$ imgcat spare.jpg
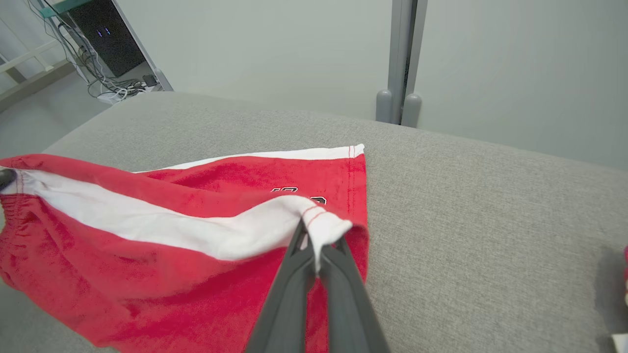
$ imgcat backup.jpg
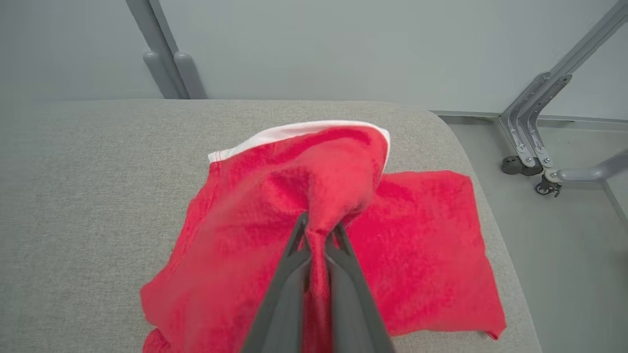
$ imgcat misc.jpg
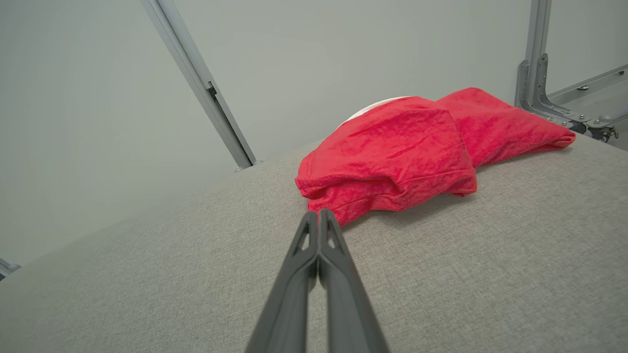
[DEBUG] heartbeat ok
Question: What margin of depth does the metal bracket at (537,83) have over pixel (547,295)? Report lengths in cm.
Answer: 67.1

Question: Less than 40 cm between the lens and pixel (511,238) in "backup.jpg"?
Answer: no

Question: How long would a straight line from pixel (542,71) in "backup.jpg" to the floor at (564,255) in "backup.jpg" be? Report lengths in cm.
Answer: 51.7

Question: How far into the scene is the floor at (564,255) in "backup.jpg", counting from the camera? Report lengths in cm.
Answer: 64.9

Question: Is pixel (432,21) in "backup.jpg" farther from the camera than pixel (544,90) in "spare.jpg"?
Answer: yes

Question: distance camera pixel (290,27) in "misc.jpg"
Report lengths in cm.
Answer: 63.0

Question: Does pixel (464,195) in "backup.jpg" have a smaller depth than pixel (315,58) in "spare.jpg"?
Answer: yes

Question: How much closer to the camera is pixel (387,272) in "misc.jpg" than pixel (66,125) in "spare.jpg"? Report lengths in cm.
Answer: 167.1

